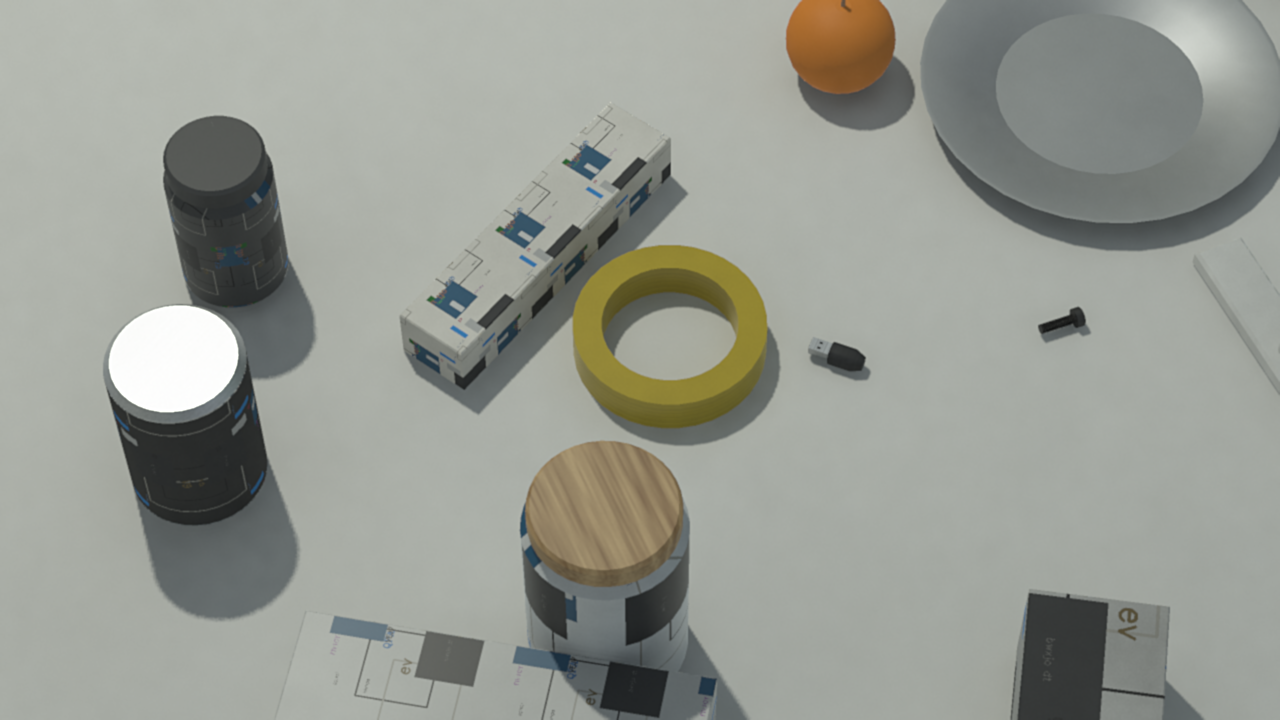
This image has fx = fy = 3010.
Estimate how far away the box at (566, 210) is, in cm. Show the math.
Physical size: about 19.4 cm
Edges: (422, 362), (649, 125)
Apparent size = sqrt((649 - 422)^2 + (362 - 125)^2) = 328 px
Distance from the camera = focal length * physical size / apparent size = 3010 * 19.4 / 328 = 178.0 cm
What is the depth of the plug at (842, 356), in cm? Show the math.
Physical size: about 3.2 cm
Edges: (809, 345), (863, 363)
Apparent size = sqrt((863 - 809)^2 + (363 - 345)^2) = 57 px
Distance from the camera = focal length * physical size / apparent size = 3010 * 3.2 / 57 = 169.0 cm
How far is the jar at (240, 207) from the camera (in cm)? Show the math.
Physical size: about 5.9 cm
Edges: (172, 222), (278, 200)
Apparent size = sqrt((278 - 172)^2 + (222 - 200)^2) = 108 px
Distance from the camera = focal length * physical size / apparent size = 3010 * 5.9 / 108 = 164.4 cm
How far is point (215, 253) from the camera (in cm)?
165.2
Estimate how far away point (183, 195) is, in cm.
162.1
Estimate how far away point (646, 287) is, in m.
1.698
